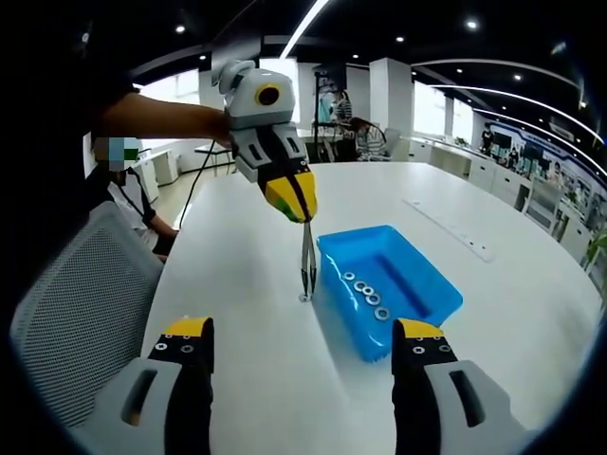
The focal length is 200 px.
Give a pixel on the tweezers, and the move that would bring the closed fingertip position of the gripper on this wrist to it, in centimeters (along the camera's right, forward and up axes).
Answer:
[307,257], offset (-0.1, 8.6, 3.5)

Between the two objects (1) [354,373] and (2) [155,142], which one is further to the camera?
(2) [155,142]

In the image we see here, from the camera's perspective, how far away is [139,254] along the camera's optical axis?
0.25 m

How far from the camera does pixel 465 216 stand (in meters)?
0.43

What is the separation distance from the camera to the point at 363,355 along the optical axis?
0.541ft

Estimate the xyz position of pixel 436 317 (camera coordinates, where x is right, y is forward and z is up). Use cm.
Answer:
(12.4, 14.7, -8.1)

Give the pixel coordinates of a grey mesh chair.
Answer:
(76, 303)

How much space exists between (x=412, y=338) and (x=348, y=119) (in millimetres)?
2298

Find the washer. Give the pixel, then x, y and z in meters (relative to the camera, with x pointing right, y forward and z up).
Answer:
[303, 299], at (-0.001, 0.241, -0.084)

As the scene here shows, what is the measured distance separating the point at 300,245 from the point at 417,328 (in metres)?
0.26

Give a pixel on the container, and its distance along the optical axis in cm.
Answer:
(409, 275), 24.4 cm

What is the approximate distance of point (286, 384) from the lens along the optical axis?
148 mm

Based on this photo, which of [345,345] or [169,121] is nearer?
[345,345]

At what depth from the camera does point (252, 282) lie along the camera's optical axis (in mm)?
267

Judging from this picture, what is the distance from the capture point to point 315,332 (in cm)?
20.0

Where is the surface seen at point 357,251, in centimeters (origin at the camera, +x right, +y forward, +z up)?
(7.8, 29.1, -3.0)

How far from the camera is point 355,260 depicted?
293 millimetres

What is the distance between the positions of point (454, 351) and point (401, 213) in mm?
346

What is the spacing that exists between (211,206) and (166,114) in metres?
0.31

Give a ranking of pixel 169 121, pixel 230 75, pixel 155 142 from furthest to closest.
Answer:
pixel 155 142, pixel 169 121, pixel 230 75

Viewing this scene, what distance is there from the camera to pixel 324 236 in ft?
0.88
